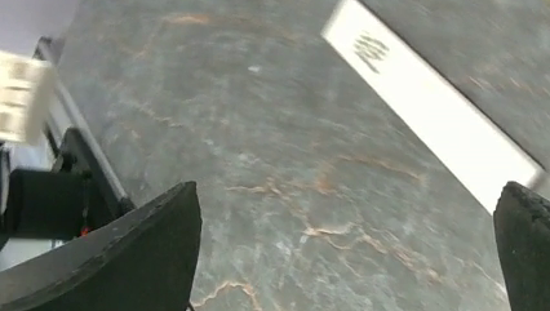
Depth check: which is nearer the camera, the spot at pixel <4, 22> or the spot at pixel <520, 274>? Reply in plain English.
=> Going with the spot at pixel <520, 274>.
Can you tell how far the spot at pixel <393, 287> is from the camera? Roughly is fine. Reply in plain English.
=> Roughly 263 mm.
how much behind the spot at pixel <324, 69> is the spot at pixel <149, 163>
Roughly is fine. Reply in plain English.
=> I'd say 152 mm.
For this image, determine the depth of the spot at pixel <262, 80>. Roughly is fine. Reply in plain English.
=> 366 mm from the camera.
